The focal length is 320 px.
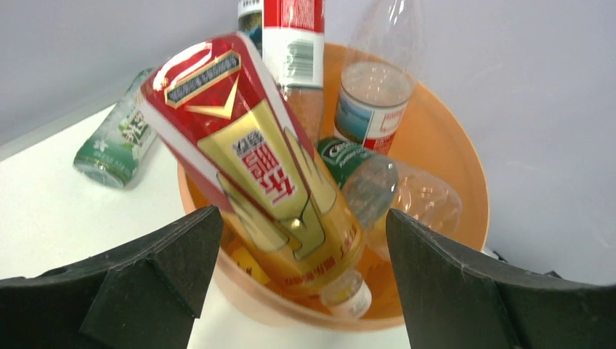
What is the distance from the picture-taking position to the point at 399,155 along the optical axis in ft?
1.12

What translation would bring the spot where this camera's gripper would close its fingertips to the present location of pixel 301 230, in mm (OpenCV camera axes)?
(-1, 10, 14)

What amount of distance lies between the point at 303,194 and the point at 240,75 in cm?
6.4

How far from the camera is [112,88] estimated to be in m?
0.49

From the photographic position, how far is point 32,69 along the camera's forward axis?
0.40m

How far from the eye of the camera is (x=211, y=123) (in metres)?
0.14

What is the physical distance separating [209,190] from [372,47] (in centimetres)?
17.0

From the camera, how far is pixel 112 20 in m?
0.43

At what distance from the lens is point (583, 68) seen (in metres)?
0.36

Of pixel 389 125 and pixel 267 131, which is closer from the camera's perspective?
pixel 267 131

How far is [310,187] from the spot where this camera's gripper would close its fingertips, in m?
0.02

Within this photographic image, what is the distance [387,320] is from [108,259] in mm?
156

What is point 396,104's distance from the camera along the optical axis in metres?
0.26

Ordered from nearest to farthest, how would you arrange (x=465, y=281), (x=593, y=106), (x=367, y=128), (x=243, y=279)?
(x=465, y=281) < (x=243, y=279) < (x=367, y=128) < (x=593, y=106)

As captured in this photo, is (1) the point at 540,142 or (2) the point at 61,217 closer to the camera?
(2) the point at 61,217

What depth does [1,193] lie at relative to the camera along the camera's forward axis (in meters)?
0.38

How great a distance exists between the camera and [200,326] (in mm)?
366

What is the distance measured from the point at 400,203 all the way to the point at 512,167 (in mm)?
376

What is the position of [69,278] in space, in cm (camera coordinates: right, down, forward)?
(-5.1, 2.1, 6.5)

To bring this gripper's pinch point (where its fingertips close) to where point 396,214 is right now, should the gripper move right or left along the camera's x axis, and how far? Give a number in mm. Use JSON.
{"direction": "right", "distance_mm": 39}

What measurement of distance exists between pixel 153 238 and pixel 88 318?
38mm

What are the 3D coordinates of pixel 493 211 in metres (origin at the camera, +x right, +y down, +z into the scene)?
(0.312, 0.057, 0.540)

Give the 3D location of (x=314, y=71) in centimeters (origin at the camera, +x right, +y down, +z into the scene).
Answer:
(0.2, -7.3, 21.5)

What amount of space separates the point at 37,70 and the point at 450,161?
0.51 meters

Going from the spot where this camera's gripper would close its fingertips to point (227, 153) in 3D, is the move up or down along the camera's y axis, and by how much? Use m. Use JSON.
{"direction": "up", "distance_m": 0.028}

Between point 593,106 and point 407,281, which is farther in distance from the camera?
point 593,106

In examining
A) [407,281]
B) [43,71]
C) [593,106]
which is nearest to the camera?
[407,281]
